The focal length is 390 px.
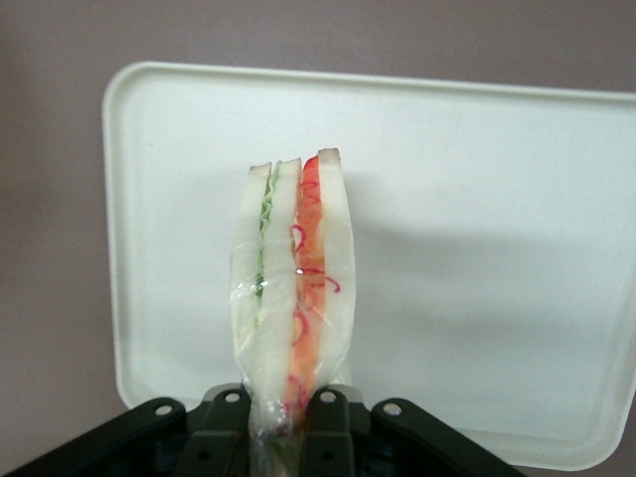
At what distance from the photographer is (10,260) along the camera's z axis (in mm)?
296

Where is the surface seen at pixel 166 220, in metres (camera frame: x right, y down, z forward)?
(-0.111, -0.017, 0.278)

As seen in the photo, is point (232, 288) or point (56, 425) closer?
point (232, 288)

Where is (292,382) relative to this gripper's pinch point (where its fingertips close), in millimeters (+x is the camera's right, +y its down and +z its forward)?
(3, -7, -39)

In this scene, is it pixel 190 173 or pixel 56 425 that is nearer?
pixel 190 173

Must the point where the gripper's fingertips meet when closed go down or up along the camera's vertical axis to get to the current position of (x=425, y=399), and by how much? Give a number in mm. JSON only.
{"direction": "down", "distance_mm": 67}

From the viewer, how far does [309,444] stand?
89 mm

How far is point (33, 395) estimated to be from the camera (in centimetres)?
32.1

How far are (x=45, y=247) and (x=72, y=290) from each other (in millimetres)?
38

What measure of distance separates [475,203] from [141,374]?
285mm

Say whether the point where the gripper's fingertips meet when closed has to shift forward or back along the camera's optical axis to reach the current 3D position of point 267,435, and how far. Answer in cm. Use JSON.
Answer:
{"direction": "back", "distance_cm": 4.7}

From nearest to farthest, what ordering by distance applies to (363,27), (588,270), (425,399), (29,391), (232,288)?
(232,288) < (363,27) < (588,270) < (425,399) < (29,391)

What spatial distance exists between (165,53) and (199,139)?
60 mm

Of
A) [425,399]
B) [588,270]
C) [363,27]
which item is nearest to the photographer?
[363,27]

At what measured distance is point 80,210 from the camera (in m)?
0.283

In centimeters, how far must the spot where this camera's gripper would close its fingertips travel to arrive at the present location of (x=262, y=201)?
7.4

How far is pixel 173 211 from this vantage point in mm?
276

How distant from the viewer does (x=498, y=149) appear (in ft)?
0.826

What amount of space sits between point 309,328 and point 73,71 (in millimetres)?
255

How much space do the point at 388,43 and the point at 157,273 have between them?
227 millimetres

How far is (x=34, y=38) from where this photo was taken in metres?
0.259

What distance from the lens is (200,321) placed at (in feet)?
0.963

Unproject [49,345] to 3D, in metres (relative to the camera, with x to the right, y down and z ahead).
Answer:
(-0.219, 0.082, 0.309)

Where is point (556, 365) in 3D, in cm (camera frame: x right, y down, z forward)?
(17.3, 8.9, 28.1)

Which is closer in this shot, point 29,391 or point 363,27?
point 363,27

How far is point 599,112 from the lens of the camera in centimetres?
24.3

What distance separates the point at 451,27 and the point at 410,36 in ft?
0.083
